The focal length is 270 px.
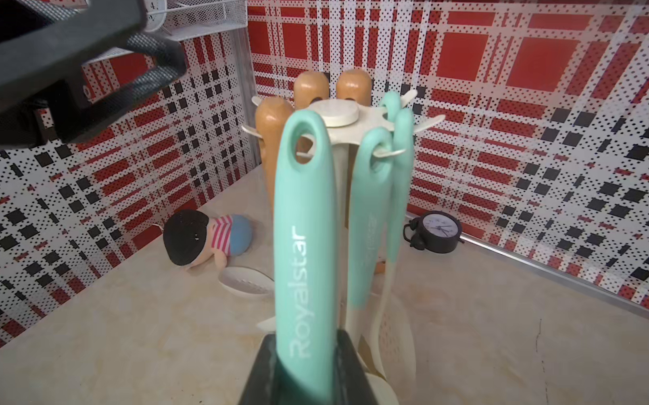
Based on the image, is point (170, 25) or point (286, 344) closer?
point (286, 344)

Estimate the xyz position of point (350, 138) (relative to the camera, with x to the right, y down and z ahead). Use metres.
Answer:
(0.012, -0.029, 0.131)

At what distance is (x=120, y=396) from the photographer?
0.391 meters

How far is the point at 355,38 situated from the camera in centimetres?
57.3

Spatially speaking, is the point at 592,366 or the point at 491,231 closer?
the point at 592,366

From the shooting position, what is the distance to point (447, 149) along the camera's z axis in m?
0.609

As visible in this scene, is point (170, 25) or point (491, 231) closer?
point (170, 25)

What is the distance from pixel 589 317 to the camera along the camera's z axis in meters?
0.511

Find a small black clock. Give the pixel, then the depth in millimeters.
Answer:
[437, 230], 619 millimeters

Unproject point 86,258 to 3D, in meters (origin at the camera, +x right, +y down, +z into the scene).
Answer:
(-0.523, 0.114, 0.553)

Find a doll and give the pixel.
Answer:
(207, 239)

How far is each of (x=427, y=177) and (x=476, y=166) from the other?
105 mm

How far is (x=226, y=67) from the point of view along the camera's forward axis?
0.707m

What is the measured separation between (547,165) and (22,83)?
673 millimetres

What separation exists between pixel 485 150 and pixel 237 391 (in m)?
0.605

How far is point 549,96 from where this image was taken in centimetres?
47.2

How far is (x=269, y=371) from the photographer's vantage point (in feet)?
0.240

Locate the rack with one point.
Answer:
[336,113]

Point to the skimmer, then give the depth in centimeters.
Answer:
(303, 256), 7.8 centimeters

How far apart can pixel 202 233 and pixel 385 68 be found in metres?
0.496

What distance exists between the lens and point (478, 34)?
471mm
